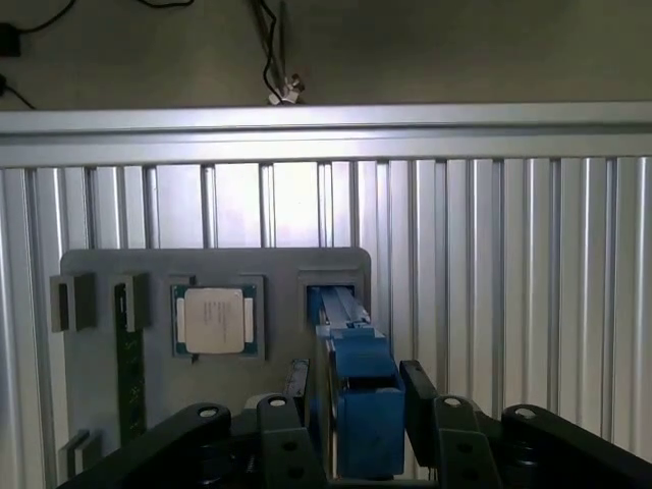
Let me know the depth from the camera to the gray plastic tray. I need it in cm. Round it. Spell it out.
twenty-seven centimetres
